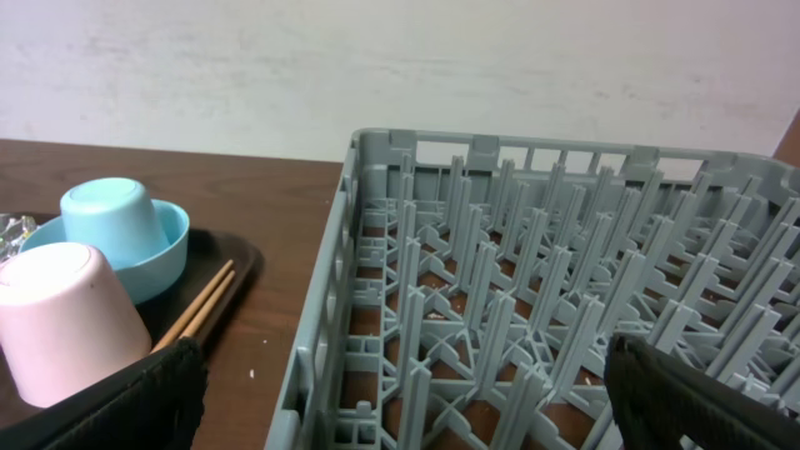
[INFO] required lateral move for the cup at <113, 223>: left
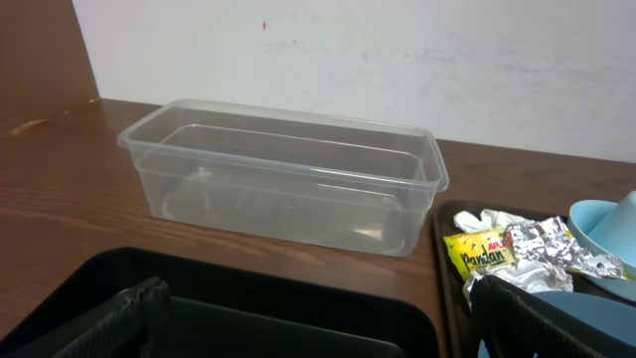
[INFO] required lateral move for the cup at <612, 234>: right
